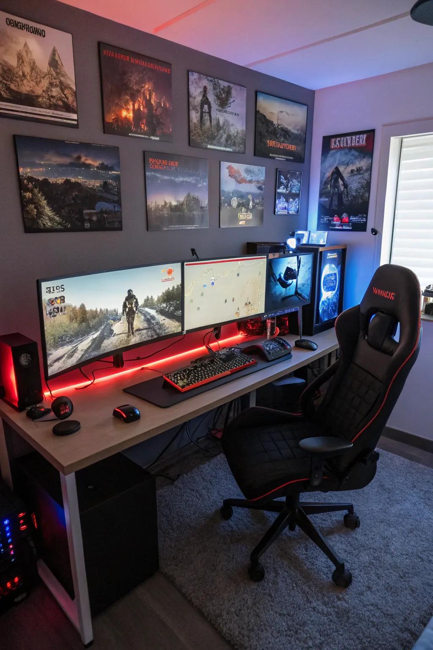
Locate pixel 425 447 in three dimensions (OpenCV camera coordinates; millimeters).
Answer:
(1382, 808, 2752)

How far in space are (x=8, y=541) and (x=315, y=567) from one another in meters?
1.26

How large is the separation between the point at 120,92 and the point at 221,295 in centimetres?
107

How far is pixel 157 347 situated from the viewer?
2.26m

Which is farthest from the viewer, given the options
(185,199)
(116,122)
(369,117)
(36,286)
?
(369,117)

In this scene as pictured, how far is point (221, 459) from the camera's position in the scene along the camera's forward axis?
8.42ft

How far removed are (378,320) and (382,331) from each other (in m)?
0.06

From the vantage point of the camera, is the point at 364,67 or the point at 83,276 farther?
the point at 364,67

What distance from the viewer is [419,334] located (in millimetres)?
1584

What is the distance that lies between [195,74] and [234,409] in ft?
6.51

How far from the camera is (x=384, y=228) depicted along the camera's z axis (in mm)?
2773

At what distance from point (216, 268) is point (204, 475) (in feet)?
3.92

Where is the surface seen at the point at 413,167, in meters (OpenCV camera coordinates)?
(1.27, -1.01, 2.67)

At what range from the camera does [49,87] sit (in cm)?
165

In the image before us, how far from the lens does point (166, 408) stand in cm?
164

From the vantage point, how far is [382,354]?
1782 mm

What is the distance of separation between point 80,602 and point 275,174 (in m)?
2.53

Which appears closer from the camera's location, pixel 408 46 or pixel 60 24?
pixel 60 24

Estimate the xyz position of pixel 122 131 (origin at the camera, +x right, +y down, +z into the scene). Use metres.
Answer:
(-0.43, -0.89, 1.91)

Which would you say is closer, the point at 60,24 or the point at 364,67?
the point at 60,24

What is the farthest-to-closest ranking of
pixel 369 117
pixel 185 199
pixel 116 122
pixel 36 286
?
pixel 369 117, pixel 185 199, pixel 116 122, pixel 36 286

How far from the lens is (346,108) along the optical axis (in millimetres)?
2818

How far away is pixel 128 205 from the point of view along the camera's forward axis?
2000 mm
